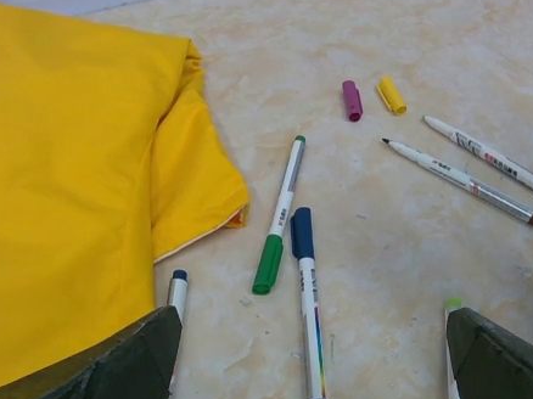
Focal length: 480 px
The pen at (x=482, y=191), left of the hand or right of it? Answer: Right
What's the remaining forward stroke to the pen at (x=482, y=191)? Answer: 187 mm
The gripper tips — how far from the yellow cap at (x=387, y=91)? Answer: 317 mm
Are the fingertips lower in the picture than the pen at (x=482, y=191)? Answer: Yes
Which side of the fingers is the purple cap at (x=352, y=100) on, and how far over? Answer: 30 mm right
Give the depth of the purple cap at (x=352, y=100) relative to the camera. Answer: 400 mm
